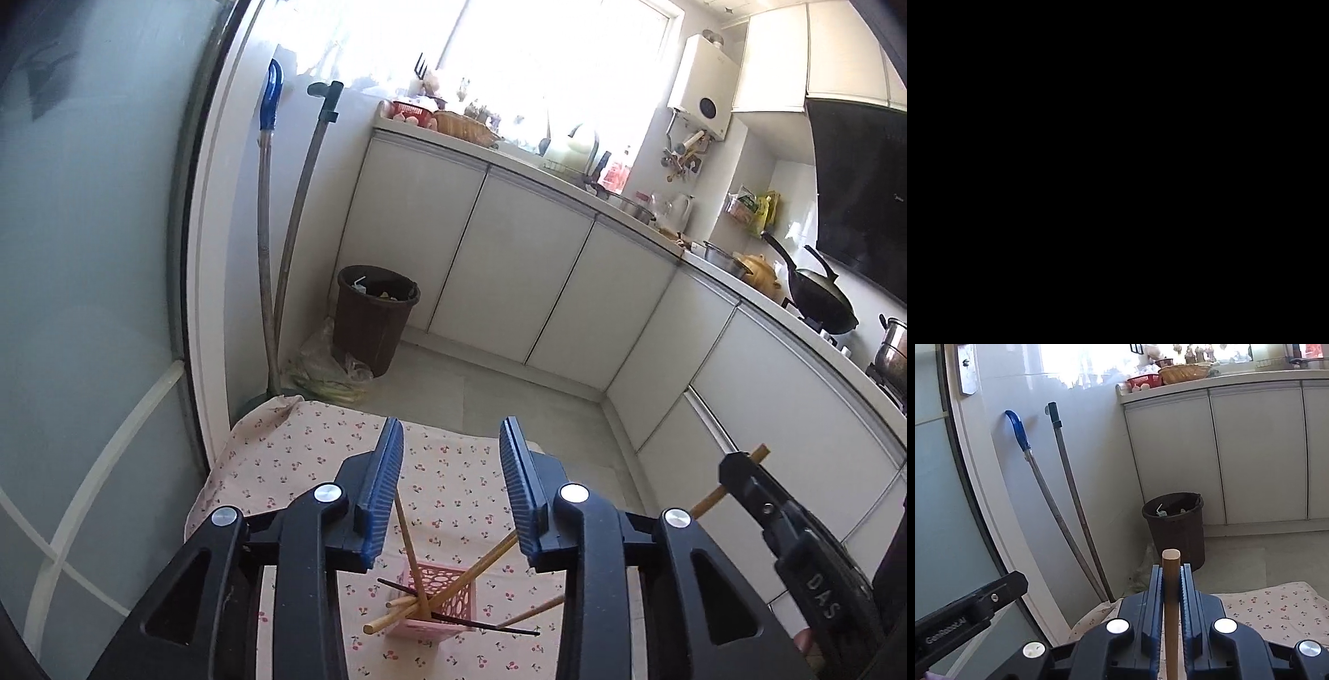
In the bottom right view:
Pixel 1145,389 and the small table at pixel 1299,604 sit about 102.0 centimeters from each other.
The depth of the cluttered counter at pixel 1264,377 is 88.0 centimeters.
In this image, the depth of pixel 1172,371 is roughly 113.1 centimeters.
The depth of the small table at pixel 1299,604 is 47.2 centimeters.
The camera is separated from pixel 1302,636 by 39.8 centimeters.
